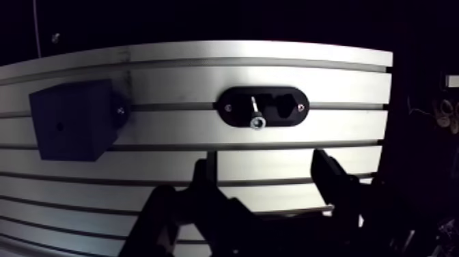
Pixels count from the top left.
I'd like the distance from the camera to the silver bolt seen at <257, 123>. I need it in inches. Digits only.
9.9

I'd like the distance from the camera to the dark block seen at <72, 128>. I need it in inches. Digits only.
9.1

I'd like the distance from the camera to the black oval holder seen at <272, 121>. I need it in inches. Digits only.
11.5

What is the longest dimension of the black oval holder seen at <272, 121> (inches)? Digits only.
4.3

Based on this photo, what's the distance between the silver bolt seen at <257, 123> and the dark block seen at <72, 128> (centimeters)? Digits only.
18.4

